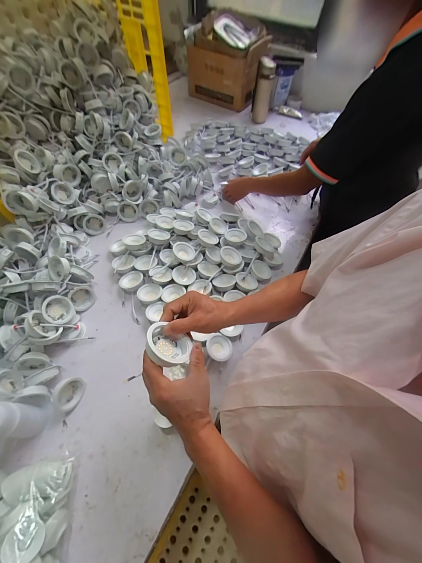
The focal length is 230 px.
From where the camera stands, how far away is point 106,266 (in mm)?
754

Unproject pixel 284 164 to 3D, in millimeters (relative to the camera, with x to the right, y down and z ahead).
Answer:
(322, -513, 1008)

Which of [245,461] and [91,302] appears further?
[91,302]

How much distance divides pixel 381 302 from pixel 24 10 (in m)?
1.325

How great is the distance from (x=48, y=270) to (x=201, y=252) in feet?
1.483

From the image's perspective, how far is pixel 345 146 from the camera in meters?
0.563

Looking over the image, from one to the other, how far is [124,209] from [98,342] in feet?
1.554

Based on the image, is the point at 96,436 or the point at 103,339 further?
the point at 103,339

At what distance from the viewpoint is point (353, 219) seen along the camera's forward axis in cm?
82.5

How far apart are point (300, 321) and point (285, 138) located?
3.837 feet

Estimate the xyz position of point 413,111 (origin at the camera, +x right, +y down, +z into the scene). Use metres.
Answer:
(0.447, -0.375, 0.508)

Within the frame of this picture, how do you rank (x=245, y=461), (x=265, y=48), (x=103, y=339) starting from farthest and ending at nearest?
(x=265, y=48)
(x=103, y=339)
(x=245, y=461)

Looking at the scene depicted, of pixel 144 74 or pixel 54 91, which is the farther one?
pixel 144 74

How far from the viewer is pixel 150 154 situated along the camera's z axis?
0.893 m

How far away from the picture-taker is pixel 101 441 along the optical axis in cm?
51.7

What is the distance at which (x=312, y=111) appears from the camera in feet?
4.129

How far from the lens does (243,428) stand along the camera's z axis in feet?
1.131

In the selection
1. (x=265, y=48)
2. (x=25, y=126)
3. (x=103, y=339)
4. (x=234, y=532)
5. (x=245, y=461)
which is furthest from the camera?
(x=265, y=48)

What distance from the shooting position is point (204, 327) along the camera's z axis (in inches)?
14.15

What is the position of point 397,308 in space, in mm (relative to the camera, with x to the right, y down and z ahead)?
(154, 22, 190)

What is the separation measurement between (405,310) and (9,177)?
97.8 cm

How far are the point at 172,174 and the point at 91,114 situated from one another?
13.58 inches

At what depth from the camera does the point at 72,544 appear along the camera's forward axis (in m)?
0.435
